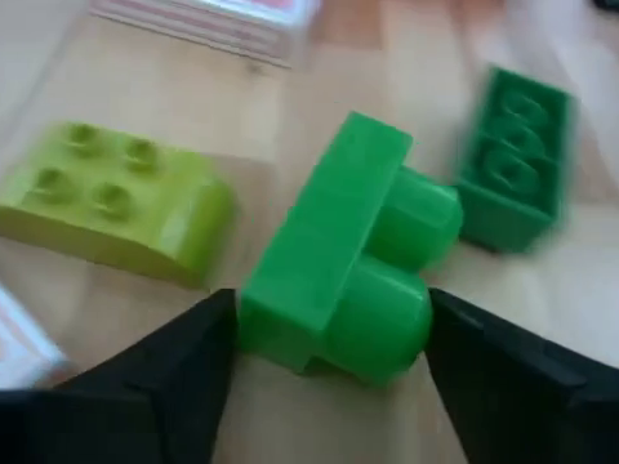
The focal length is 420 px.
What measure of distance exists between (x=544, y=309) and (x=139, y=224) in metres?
0.117

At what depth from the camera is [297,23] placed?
160 millimetres

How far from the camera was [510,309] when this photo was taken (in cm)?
12.4

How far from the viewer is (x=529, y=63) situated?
0.199 m

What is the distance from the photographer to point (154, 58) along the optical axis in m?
0.164

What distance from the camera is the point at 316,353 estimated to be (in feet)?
0.313

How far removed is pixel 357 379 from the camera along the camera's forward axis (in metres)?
0.106

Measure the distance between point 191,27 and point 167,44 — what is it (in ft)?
0.041

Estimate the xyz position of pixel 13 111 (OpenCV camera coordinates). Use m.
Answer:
(-0.101, -0.041, 0.138)

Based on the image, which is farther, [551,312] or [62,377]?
[551,312]

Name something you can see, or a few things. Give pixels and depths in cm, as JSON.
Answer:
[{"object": "round stud", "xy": [415, 303], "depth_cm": 9.0}, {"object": "light green brick", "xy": [112, 205], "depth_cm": 9.9}]

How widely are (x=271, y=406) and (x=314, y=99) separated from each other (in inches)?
4.46

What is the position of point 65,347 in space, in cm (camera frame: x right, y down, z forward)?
(-6.0, 2.8, 10.0)

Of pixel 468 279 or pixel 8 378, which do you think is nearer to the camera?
pixel 8 378

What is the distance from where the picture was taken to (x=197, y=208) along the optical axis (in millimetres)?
104

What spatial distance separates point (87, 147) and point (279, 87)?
0.081m

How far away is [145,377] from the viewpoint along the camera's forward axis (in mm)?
61

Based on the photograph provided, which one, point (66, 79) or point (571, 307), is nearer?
point (571, 307)
